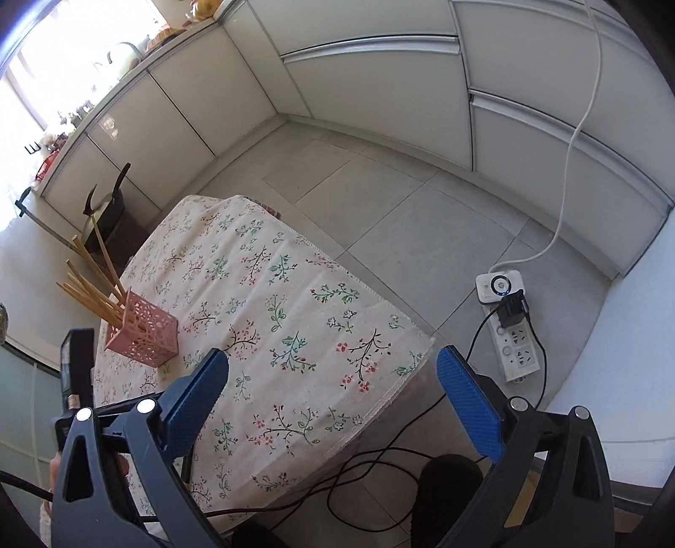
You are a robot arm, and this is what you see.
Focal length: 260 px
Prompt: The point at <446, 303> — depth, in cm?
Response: 49.1

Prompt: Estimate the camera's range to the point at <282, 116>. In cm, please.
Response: 121.8

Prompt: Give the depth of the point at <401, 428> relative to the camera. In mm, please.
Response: 405

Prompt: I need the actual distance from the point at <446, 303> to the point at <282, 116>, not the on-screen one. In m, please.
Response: 1.303

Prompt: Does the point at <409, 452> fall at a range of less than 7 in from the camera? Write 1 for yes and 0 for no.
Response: 0

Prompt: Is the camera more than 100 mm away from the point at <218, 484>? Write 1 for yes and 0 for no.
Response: 1

